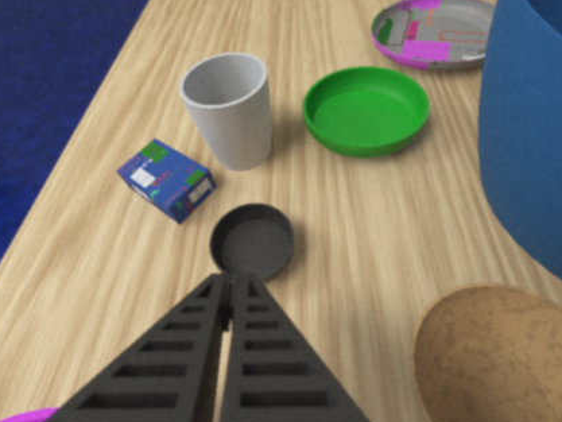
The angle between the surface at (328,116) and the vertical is 90°.
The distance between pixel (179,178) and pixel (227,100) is 78mm.
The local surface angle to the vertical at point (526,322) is 34°.
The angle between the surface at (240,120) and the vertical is 3°.
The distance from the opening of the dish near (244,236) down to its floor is 16mm.
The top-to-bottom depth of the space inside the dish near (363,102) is 19mm.
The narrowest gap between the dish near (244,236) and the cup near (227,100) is 43mm.
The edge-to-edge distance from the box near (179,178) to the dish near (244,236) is 35mm.
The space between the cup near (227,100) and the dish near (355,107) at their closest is 26mm.
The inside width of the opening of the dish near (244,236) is 51mm.
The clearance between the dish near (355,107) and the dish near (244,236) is 67mm.
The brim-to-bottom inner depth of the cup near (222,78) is 69mm.
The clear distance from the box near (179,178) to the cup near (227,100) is 15mm.
